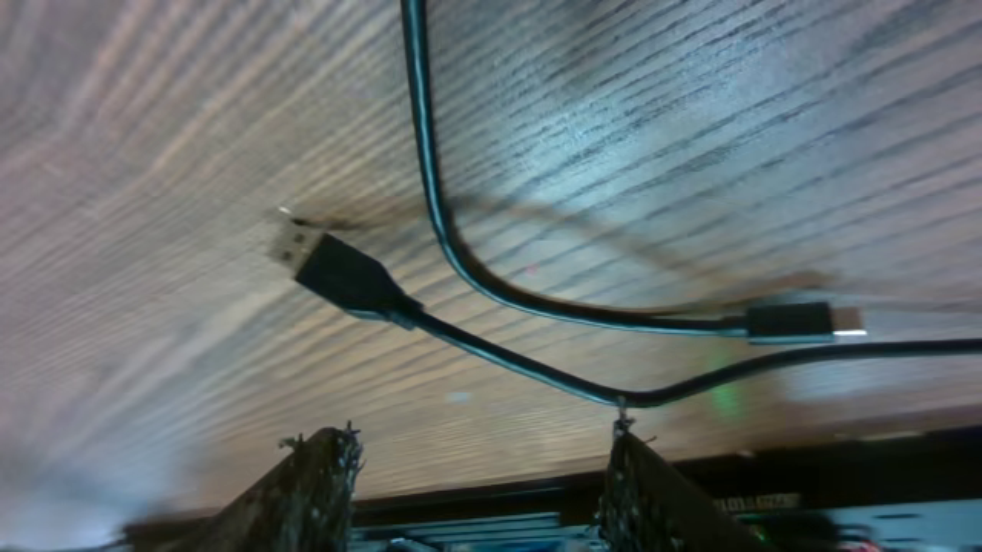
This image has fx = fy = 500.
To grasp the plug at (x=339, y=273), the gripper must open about 1.6 cm.
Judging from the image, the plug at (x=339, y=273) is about 4.5 cm long.
